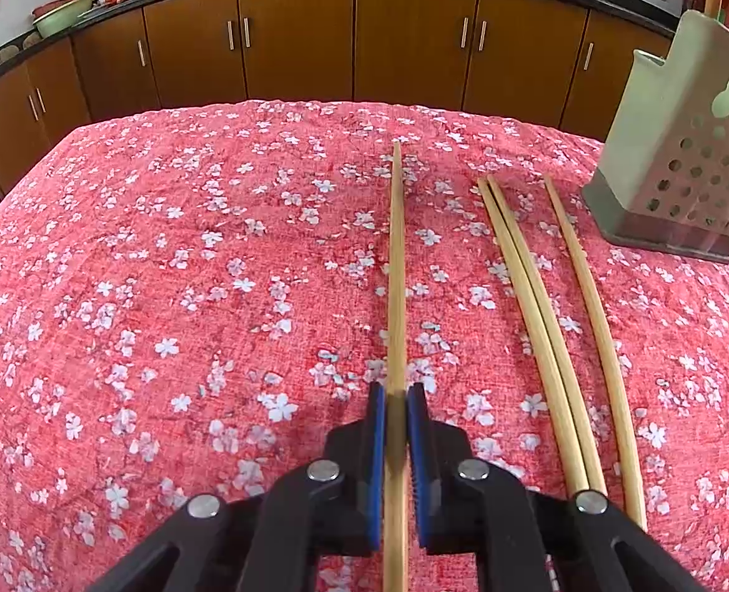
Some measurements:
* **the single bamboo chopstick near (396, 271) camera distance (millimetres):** 156
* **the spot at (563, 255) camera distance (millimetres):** 174
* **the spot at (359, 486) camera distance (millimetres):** 69
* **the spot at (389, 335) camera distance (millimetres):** 139
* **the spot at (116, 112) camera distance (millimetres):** 1170
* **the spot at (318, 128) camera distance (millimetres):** 249
